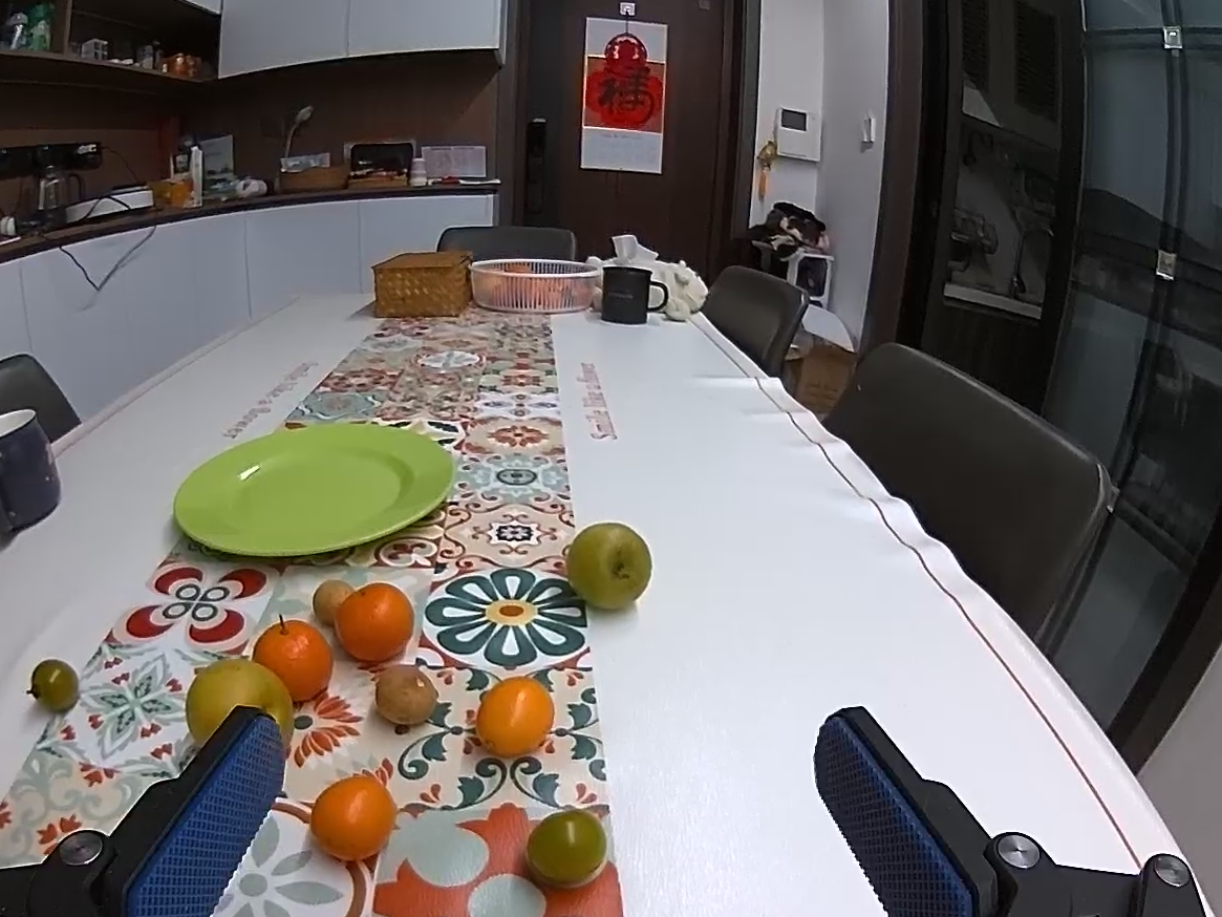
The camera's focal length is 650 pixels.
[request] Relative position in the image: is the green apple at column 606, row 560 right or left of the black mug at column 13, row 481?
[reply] right
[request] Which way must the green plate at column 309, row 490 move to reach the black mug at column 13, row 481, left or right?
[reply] left
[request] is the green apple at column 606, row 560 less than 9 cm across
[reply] yep
